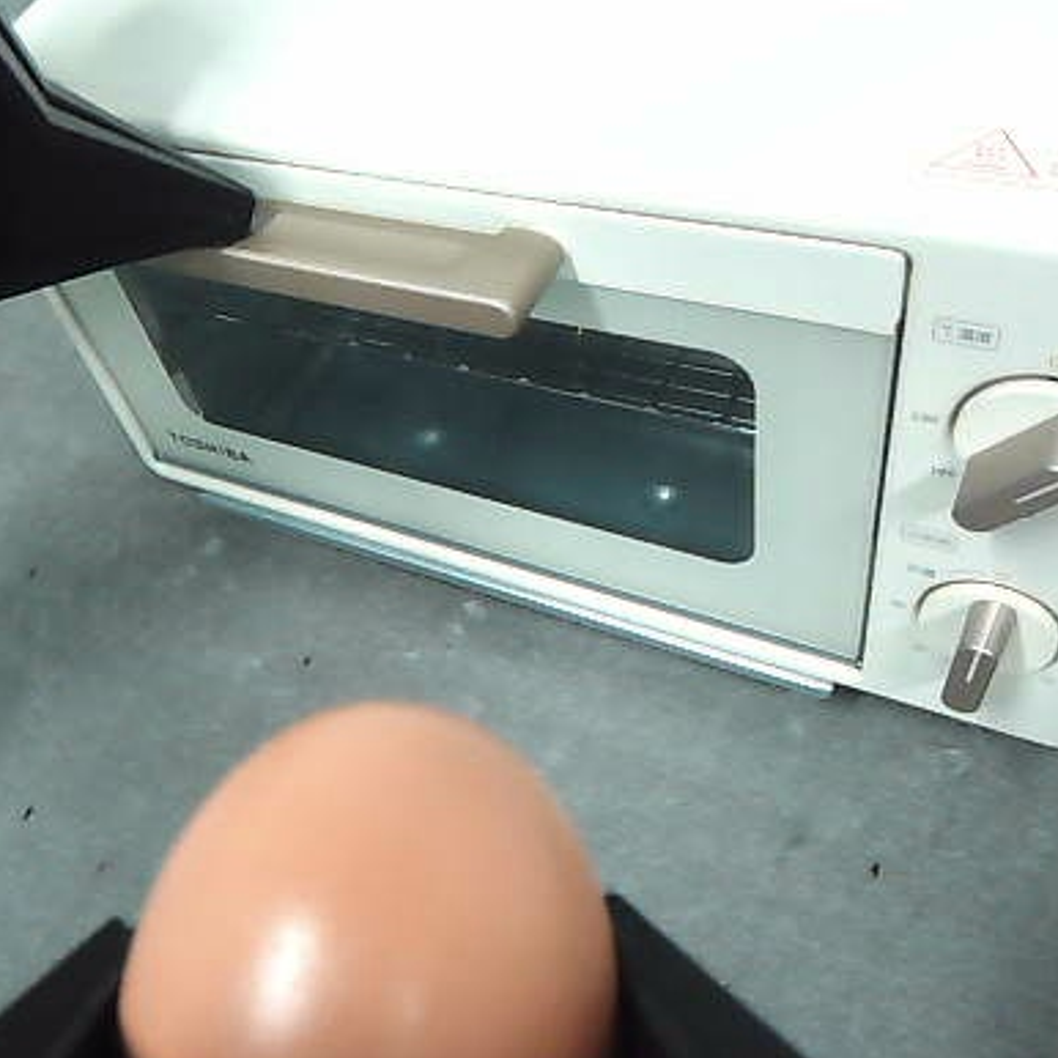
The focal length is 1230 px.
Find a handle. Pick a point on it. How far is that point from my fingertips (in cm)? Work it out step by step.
Where the fingertips would meet: at (368, 945), depth ≈ 12.3 cm
Handle: at (393, 269), depth ≈ 31.4 cm
Ahead = object depth − fingertip depth = 31.4 − 12.3 = 19.1 cm
Right of the fingertips ≈ 0.8 cm
Down from the fingertips ≈ -12.6 cm
Total distance = √(ahead² + right² + down²) = √(19.1² + 0.8² + (-12.6)²) = 22.9 cm
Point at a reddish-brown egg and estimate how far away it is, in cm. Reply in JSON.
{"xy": [365, 1012], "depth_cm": 8.8}
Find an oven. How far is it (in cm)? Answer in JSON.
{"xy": [557, 135], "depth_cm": 29.9}
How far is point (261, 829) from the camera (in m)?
0.098
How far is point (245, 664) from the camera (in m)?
0.496
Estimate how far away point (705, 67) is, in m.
0.300
